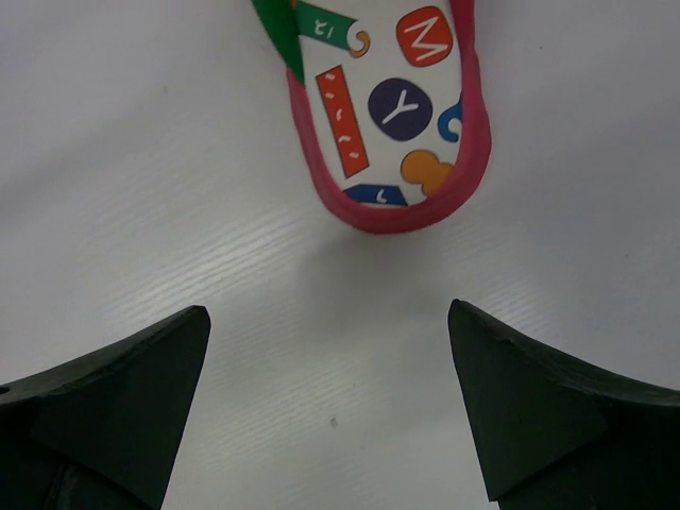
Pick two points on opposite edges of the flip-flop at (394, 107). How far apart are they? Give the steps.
Actual size: about 8.1 cm
Opposite edges: (294, 120), (481, 96)
Size in pixels = sqrt((481 - 294)^2 + (120 - 96)^2) = 189 px
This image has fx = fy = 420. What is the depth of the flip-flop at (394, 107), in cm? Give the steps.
Depth = focal length * actual size / size in pixels = 420 * 8.1 / 189 = 18.0 cm
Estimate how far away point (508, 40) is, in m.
0.199
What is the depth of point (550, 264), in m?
0.211
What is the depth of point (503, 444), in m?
0.100
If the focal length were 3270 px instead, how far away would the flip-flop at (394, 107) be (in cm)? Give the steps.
Depth = focal length * actual size / size in pixels = 3270 * 8.1 / 189 = 140.1 cm
